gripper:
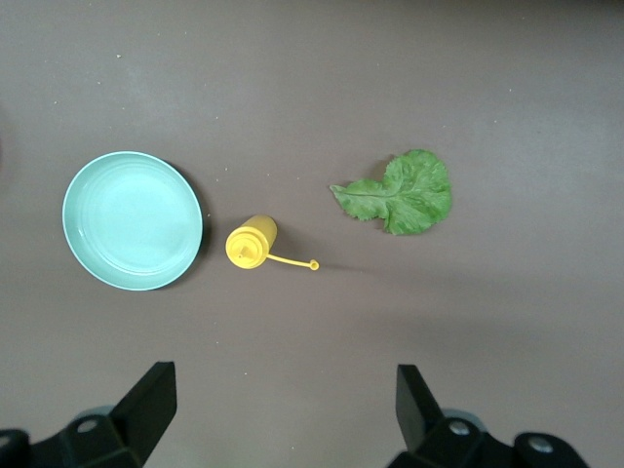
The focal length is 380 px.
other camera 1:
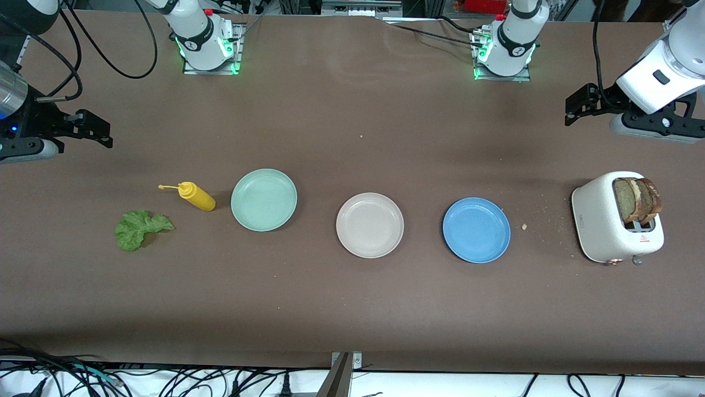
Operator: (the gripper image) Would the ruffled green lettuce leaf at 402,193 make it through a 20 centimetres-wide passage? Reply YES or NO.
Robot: YES
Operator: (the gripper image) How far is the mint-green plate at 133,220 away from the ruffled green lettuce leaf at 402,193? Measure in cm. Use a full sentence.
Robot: In the real scene, the mint-green plate at 133,220 and the ruffled green lettuce leaf at 402,193 are separated by 38.9 centimetres, point to point.
